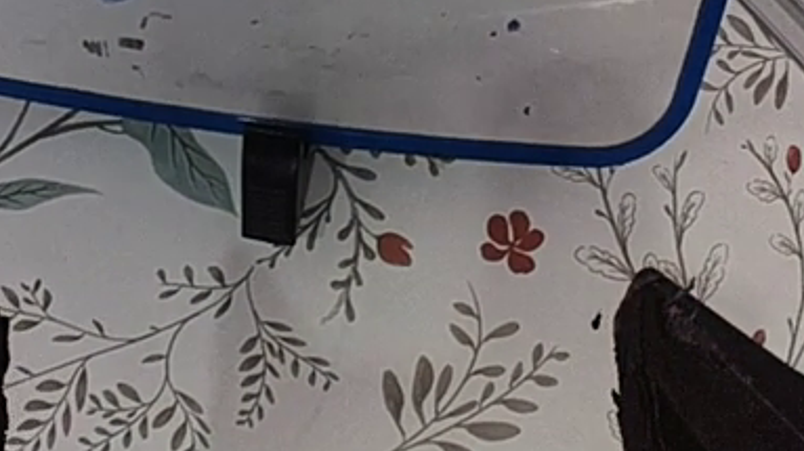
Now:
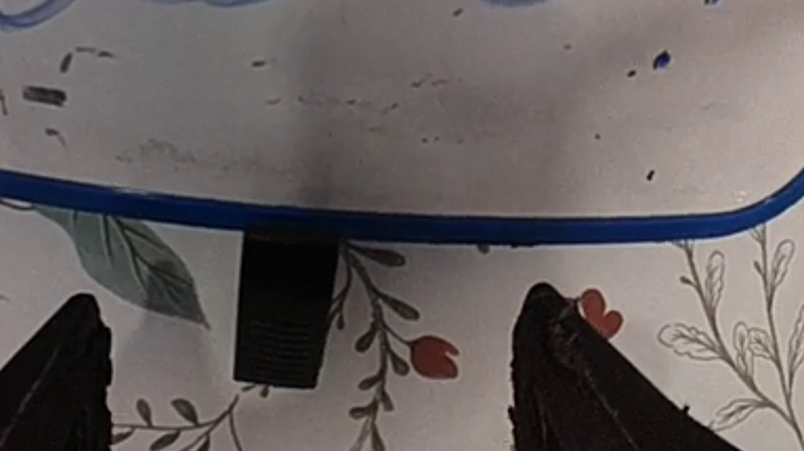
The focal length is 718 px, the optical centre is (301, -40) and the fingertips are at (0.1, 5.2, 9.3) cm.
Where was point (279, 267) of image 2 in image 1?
[262, 149]
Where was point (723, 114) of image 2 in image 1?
[573, 68]
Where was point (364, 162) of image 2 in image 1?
[324, 89]
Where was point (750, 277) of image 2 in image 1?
[660, 218]
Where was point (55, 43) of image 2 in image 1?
[137, 10]
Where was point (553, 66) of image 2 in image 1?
[436, 27]
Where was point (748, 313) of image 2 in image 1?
[658, 247]
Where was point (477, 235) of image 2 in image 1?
[406, 147]
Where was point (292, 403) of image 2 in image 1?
[290, 274]
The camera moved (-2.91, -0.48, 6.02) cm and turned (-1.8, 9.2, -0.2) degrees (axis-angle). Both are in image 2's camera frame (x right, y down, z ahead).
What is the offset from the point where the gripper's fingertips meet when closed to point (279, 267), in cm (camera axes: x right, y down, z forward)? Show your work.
In image 1: (262, 149)
Lens distortion: too large to triangulate
Depth by eye ~ 9.2 cm
Right of the camera ~ -0.3 cm
Down from the camera ~ 4.2 cm
From the fingertips = (right, down, depth) - fingertips = (-0.3, 4.2, 9.2) - (0.1, 5.2, 9.3) = (-0.4, -1.0, -0.1) cm
Would the fingertips close on that exact spot? yes
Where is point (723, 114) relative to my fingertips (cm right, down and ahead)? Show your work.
In image 1: (573, 68)
Lens distortion: too large to triangulate
Depth by eye ~ 9.4 cm
Right of the camera ~ 6.4 cm
Down from the camera ~ 2.3 cm
From the fingertips = (right, down, depth) - fingertips = (6.4, 2.3, 9.4) - (0.1, 5.2, 9.3) = (6.3, -2.9, 0.1) cm
Would the fingertips close on that exact spot? no
